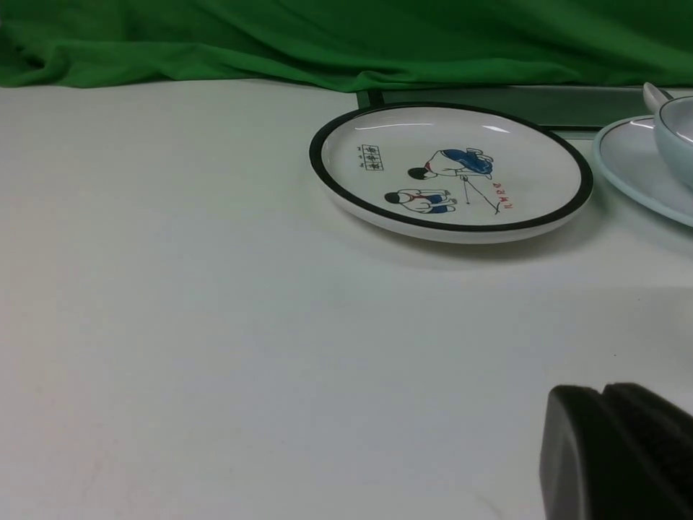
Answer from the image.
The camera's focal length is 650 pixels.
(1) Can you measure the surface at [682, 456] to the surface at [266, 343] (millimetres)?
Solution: Approx. 242 mm.
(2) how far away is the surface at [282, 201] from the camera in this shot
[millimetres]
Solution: Approx. 431 mm.
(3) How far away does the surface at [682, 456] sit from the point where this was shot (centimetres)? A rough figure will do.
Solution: Approx. 9 cm.
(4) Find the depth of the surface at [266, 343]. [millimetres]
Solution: Approx. 319 mm.
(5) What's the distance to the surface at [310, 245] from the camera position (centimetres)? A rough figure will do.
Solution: Approx. 39 cm.
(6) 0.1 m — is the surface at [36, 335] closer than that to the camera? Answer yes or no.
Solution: No.
